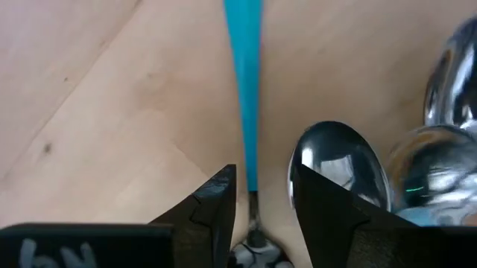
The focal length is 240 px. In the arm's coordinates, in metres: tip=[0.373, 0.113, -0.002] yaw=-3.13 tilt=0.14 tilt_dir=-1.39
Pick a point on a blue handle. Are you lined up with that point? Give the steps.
Blue handle: at (249, 30)
Going straight down, the gripper lands at: (262, 178)
Error right in the picture ≈ -0.006 m
Error up in the picture ≈ 0.063 m
Picture right, in the arm's axes = (cos(yaw), sin(yaw)) = (cos(-3.13), sin(-3.13)) = (-1.000, -0.012)
Picture up, in the arm's axes = (-sin(yaw), cos(yaw)) = (0.012, -1.000)
Move = error right * picture right + error up * picture up = -0.006 * (-1.000, -0.012) + 0.063 * (0.012, -1.000) = (0.007, -0.063) m
Goal = tip + move = (0.373, 0.113) + (0.007, -0.063) = (0.380, 0.050) m
Distance to move = sqrt(0.007^2 + (-0.063)^2) = 0.063 m
Lined up (within 0.02 m)? 0.063 >= 0.02, so no
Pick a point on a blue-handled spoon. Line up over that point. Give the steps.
Blue-handled spoon: at (257, 253)
Going straight down, the gripper lands at: (262, 178)
Error right in the picture ≈ -0.002 m
Error up in the picture ≈ -0.038 m
Picture right, in the arm's axes = (cos(yaw), sin(yaw)) = (cos(-3.13), sin(-3.13)) = (-1.000, -0.012)
Picture up, in the arm's axes = (-sin(yaw), cos(yaw)) = (0.012, -1.000)
Move = error right * picture right + error up * picture up = -0.002 * (-1.000, -0.012) + (-0.038) * (0.012, -1.000) = (0.002, 0.038) m
Goal = tip + move = (0.373, 0.113) + (0.002, 0.038) = (0.375, 0.151) m
Distance to move = sqrt(0.002^2 + 0.038^2) = 0.038 m
Already lined up (within 0.02 m)? 0.038 >= 0.02, so no
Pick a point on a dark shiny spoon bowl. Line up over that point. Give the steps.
Dark shiny spoon bowl: at (333, 151)
Going straight down, the gripper lands at: (262, 178)
Error right in the picture ≈ 0.025 m
Error up in the picture ≈ 0.017 m
Picture right, in the arm's axes = (cos(yaw), sin(yaw)) = (cos(-3.13), sin(-3.13)) = (-1.000, -0.012)
Picture up, in the arm's axes = (-sin(yaw), cos(yaw)) = (0.012, -1.000)
Move = error right * picture right + error up * picture up = 0.025 * (-1.000, -0.012) + 0.017 * (0.012, -1.000) = (-0.025, -0.017) m
Goal = tip + move = (0.373, 0.113) + (-0.025, -0.017) = (0.348, 0.096) m
Distance to move = sqrt((-0.025)^2 + (-0.017)^2) = 0.030 m
Already lined up (within 0.02 m)? 0.030 >= 0.02, so no
